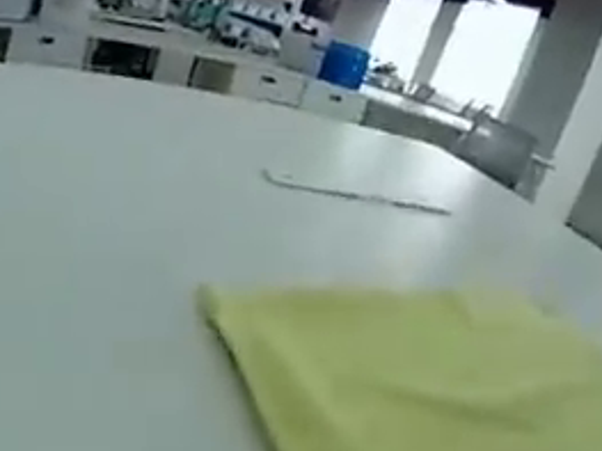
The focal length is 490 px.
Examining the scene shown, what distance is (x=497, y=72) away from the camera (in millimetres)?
5910

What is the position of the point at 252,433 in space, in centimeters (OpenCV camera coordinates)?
(-2.5, 9.6, 21.1)

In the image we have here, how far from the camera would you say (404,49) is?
22.543 ft

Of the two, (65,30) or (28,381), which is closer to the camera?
(28,381)

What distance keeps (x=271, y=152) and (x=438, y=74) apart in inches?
264.99

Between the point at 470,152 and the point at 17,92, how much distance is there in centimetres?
296.1

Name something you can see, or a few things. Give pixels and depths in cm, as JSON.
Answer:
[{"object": "folded garment", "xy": [436, 404], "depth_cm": 26.1}]

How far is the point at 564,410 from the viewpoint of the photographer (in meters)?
0.28

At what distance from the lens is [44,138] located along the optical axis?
516mm

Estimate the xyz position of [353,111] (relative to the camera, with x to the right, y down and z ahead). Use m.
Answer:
(0.290, -0.670, 2.755)

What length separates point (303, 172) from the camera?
66.1 cm

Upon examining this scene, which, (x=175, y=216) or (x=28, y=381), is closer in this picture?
(x=28, y=381)

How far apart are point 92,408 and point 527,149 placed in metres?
3.18

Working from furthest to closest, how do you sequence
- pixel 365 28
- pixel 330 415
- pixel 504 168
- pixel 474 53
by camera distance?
pixel 365 28 → pixel 474 53 → pixel 504 168 → pixel 330 415

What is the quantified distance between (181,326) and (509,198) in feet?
3.11

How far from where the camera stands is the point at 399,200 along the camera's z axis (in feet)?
2.25

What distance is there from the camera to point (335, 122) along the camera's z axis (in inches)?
48.32

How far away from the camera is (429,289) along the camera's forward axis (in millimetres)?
420
